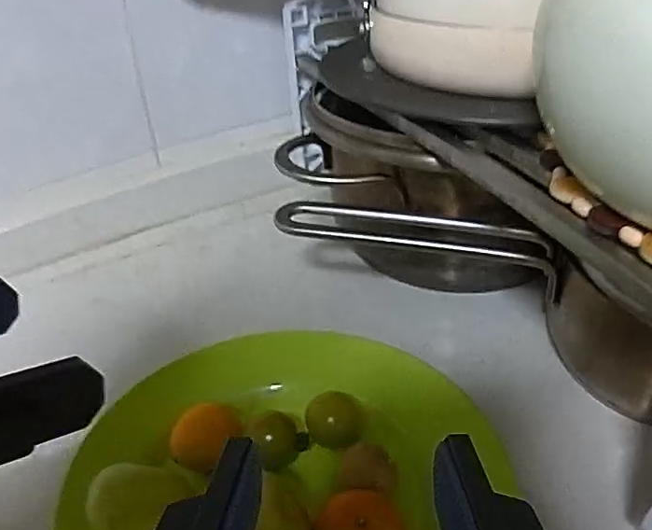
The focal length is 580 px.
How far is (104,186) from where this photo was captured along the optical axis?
45.5 centimetres

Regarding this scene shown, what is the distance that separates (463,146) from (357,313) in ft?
0.467

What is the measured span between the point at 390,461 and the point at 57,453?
0.193 metres

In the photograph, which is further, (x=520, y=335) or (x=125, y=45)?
(x=125, y=45)

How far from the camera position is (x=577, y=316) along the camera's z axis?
0.964 ft

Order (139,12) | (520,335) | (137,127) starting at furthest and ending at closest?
(137,127) > (139,12) > (520,335)

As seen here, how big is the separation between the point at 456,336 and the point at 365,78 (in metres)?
0.174

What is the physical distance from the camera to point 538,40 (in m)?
0.219

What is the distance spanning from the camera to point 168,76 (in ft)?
1.433

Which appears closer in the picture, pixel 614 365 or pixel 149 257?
pixel 614 365

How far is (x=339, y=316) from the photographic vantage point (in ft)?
1.238

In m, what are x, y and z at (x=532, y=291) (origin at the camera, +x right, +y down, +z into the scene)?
(0.143, 0.018, 0.381)

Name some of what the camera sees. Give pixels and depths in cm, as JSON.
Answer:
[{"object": "green plate", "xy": [129, 419], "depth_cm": 29.6}]

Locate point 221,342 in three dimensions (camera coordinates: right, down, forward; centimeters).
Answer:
(-6.2, 4.6, 33.4)

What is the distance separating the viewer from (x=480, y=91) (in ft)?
0.998

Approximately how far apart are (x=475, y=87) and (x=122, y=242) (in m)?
0.318

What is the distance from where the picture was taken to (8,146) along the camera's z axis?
408 millimetres

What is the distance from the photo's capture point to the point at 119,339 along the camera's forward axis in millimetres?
375
